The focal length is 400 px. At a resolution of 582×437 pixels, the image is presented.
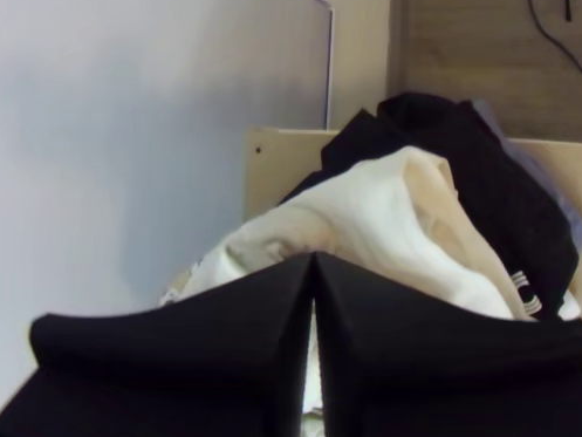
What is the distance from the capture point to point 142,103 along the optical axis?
19.32 inches

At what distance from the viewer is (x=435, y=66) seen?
1161 mm

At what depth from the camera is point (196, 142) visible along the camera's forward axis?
57.9cm

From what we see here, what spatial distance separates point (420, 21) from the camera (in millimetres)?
1161

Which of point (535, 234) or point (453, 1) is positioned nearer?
point (535, 234)

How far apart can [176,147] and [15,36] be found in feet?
0.903

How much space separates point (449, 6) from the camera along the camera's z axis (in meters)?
1.099

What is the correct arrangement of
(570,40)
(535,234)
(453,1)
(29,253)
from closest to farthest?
(535,234) < (29,253) < (570,40) < (453,1)

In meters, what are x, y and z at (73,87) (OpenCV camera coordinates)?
(-0.259, -0.143, 0.405)

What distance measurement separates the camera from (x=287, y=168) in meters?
0.462

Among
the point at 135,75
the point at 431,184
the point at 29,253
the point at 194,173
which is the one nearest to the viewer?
the point at 431,184

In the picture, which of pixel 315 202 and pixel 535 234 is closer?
pixel 315 202

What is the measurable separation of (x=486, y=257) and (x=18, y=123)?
448 mm

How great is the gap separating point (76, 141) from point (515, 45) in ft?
3.894

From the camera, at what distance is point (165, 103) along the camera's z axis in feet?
1.707

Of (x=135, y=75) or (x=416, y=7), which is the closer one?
(x=135, y=75)

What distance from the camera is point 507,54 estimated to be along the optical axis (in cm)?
102.4

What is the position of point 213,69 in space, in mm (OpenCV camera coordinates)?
(-121, -224, 579)

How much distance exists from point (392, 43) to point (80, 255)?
3.454 feet

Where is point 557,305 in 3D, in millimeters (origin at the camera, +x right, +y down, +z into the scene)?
(158, 59, 200)

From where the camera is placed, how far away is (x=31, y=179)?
38.6 cm

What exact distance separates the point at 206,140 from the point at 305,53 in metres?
0.316

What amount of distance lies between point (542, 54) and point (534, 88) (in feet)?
0.368
